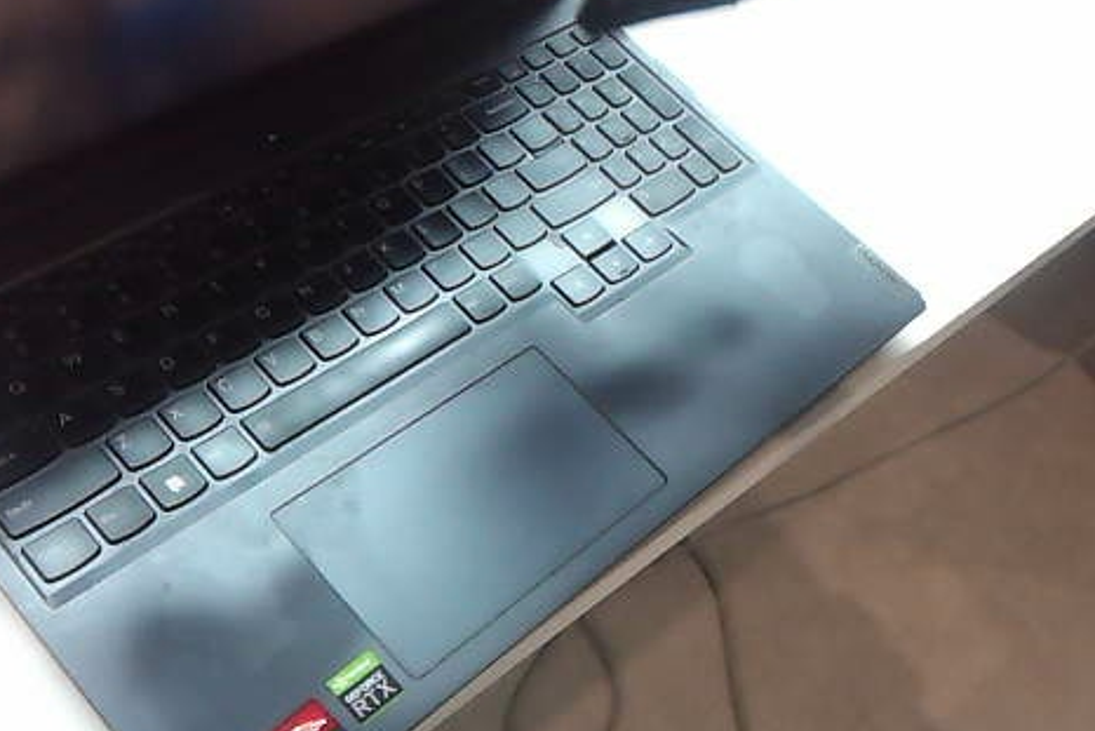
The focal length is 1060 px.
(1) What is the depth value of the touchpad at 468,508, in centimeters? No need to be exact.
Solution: 37
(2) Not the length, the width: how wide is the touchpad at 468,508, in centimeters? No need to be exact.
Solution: 7
